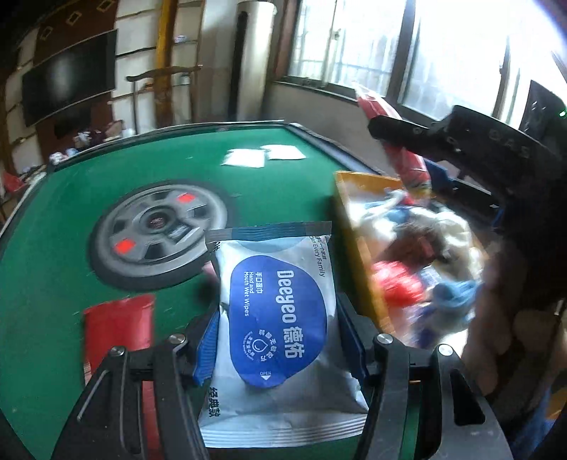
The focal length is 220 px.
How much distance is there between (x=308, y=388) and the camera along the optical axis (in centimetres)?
7.5

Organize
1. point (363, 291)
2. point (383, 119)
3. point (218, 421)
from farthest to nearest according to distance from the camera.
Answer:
1. point (363, 291)
2. point (383, 119)
3. point (218, 421)

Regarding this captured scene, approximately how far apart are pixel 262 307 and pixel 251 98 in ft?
7.021

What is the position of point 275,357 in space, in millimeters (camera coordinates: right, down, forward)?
(-2, 50, 83)

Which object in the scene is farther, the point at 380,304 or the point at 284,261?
the point at 380,304

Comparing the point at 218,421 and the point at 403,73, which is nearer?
the point at 218,421

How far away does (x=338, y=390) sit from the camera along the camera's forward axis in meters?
0.074

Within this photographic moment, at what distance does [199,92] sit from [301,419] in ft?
8.038

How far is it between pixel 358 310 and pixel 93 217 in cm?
39.4

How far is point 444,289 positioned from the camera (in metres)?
0.152

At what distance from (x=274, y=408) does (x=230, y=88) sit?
7.205ft

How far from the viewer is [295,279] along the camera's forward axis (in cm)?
11.0

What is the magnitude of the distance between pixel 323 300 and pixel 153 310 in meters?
0.162

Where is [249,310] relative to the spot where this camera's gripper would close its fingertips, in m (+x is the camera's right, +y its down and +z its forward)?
(-0.014, -0.002, -0.033)

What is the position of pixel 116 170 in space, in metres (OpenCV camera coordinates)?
(-0.362, -0.154, 0.364)

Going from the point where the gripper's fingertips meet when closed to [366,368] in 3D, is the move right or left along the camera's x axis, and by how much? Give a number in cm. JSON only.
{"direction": "right", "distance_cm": 3.0}

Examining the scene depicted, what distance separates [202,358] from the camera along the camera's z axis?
2.73 inches

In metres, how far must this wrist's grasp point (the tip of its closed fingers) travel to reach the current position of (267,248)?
0.031

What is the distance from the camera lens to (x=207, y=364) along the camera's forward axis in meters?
0.073

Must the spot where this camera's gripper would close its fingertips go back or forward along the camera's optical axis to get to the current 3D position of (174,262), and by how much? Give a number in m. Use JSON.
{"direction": "forward", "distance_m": 0.088}

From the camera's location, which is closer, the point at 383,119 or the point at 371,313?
the point at 383,119

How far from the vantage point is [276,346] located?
86 millimetres

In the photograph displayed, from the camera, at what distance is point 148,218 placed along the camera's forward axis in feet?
0.868

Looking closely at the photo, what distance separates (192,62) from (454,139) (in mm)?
2359

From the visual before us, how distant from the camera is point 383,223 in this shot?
227 mm

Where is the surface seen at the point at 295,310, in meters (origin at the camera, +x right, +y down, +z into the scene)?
(0.007, 0.033, 0.097)

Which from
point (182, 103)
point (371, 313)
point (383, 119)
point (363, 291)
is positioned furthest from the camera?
point (182, 103)
